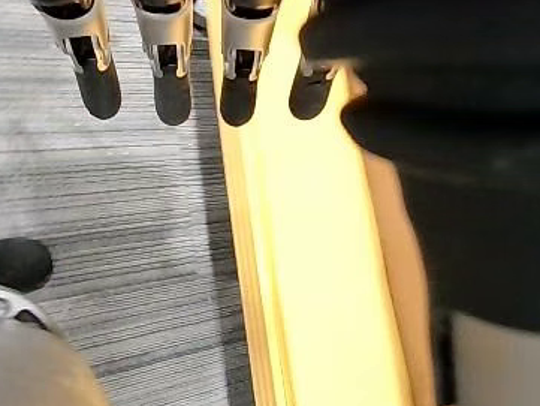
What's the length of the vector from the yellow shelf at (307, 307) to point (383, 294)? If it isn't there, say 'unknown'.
10.0 centimetres
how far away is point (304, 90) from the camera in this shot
15.3 centimetres
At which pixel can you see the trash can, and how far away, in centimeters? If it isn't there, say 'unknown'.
unknown
